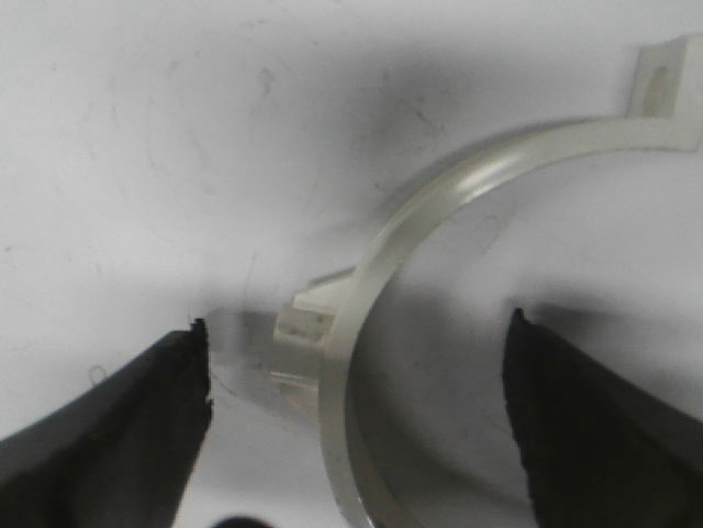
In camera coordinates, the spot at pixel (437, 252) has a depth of 5.0 in.
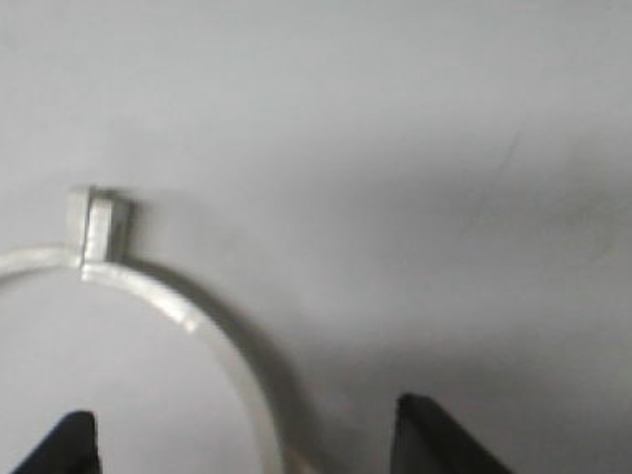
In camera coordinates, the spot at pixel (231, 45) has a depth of 8.5 in.
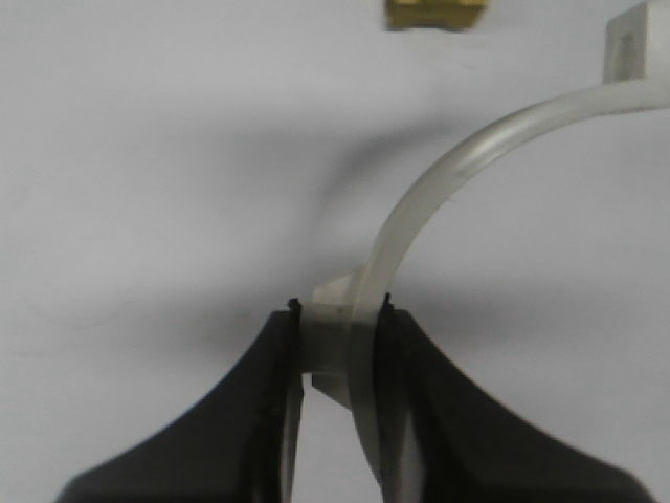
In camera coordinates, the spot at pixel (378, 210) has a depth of 8.3 in.
